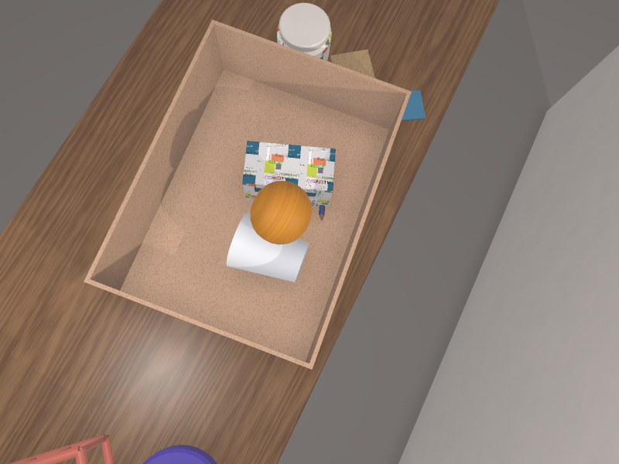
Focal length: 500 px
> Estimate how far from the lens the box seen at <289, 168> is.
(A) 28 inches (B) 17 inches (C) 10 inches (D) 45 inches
A
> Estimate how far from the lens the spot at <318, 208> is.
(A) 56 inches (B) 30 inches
B
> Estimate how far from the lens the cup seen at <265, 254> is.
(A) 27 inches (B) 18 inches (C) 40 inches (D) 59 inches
A
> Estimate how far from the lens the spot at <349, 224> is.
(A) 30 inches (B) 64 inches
A
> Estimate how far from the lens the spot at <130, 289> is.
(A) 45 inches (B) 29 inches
B
